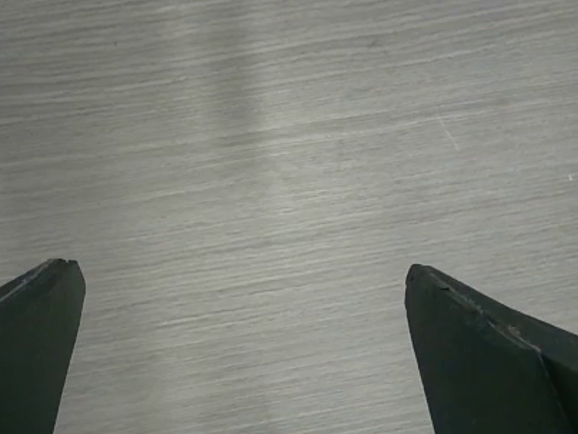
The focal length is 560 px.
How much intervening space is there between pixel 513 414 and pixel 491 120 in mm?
289

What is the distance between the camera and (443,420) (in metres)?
0.124

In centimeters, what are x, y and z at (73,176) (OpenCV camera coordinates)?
(-12.8, -2.4, 32.5)

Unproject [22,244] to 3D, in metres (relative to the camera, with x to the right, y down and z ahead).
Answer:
(-0.162, 0.017, 0.331)

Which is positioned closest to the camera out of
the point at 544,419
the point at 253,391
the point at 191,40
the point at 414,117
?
the point at 544,419

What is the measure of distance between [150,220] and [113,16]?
120 millimetres

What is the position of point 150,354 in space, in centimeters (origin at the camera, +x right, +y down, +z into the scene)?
(-9.0, 8.9, 35.9)

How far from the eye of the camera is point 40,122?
31.5 centimetres

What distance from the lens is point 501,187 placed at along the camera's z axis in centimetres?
36.3

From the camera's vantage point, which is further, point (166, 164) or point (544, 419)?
point (166, 164)

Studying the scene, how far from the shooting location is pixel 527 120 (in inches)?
13.96

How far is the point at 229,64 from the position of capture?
32.2 cm

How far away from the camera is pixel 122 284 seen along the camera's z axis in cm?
34.5

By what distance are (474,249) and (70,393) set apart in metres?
0.279

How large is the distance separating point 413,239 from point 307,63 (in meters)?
0.129

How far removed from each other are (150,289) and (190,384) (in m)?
0.071

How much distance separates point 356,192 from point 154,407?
0.193 metres

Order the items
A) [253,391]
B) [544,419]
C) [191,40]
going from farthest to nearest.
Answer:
[253,391] → [191,40] → [544,419]

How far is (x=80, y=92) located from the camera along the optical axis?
0.314m

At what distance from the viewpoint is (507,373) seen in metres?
0.094

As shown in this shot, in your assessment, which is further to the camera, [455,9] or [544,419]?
[455,9]

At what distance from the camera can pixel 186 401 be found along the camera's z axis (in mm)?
370
